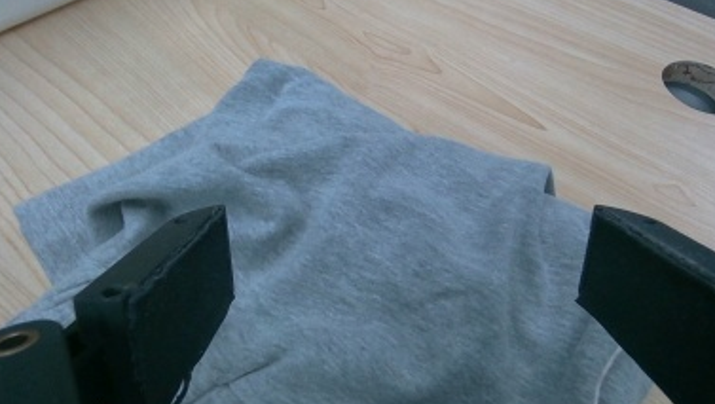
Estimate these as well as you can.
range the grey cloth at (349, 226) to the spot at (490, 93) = 14.9 centimeters
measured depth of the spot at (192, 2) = 29.0 centimeters
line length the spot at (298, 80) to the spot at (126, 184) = 9.3 centimeters
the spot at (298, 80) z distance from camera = 20.5 centimeters
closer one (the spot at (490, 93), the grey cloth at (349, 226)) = the grey cloth at (349, 226)
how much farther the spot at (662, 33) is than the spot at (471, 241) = 14.1 centimeters
